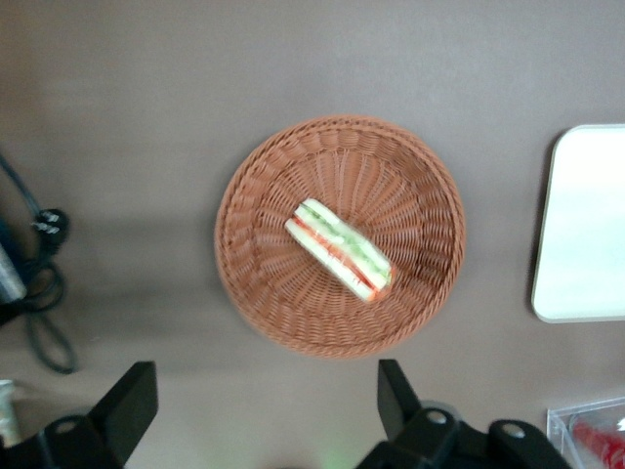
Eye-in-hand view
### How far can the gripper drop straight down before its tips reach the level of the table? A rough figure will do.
0.33 m

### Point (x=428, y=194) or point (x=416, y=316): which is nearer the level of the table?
Point (x=428, y=194)

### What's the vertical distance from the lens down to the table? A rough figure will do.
0.48 m

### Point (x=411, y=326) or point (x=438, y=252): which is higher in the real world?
Point (x=411, y=326)

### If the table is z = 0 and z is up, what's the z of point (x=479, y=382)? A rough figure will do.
0.00 m

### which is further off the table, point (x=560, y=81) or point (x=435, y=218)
Point (x=435, y=218)

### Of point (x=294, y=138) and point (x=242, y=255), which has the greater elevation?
Point (x=294, y=138)

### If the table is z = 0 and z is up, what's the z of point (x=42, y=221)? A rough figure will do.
0.02 m

